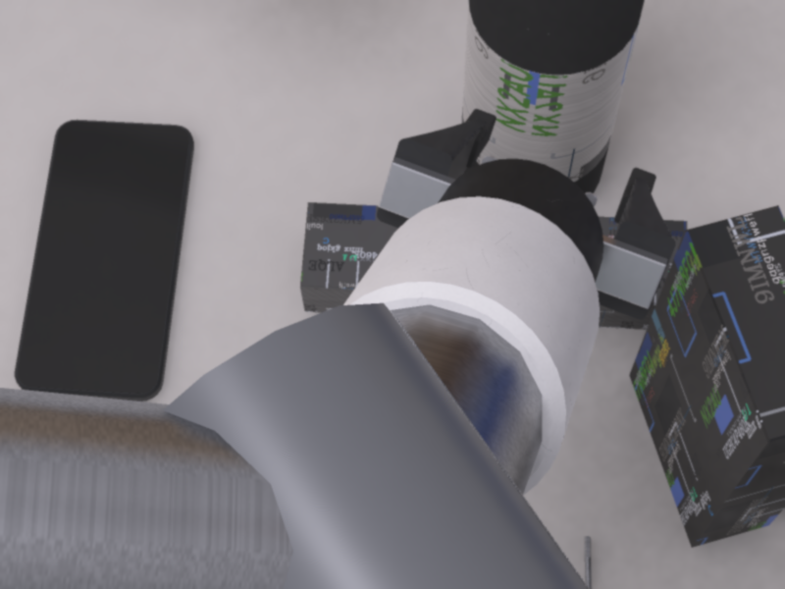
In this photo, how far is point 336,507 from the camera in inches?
11.64

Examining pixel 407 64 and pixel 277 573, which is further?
pixel 407 64

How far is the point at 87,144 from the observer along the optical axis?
80.8 centimetres

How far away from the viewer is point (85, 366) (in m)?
0.760

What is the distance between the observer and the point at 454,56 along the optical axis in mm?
834

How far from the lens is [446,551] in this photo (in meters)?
0.294

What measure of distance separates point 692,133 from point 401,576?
1.853ft

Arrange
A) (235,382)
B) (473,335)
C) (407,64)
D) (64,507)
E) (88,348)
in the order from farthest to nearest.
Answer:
(407,64)
(88,348)
(473,335)
(235,382)
(64,507)

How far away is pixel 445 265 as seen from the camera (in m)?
0.389

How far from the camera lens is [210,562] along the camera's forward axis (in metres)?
0.289

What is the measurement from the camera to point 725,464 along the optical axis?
0.633m

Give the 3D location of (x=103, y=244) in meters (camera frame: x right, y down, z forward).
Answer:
(-0.148, -0.025, 0.786)

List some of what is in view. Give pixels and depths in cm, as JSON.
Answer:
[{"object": "phone", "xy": [106, 260], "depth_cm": 78.2}]

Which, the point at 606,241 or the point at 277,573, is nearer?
the point at 277,573

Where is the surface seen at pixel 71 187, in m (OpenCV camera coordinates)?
(-0.168, -0.056, 0.798)

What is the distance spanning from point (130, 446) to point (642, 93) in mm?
578

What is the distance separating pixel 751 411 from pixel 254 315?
288 millimetres

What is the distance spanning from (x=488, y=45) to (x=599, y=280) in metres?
0.196
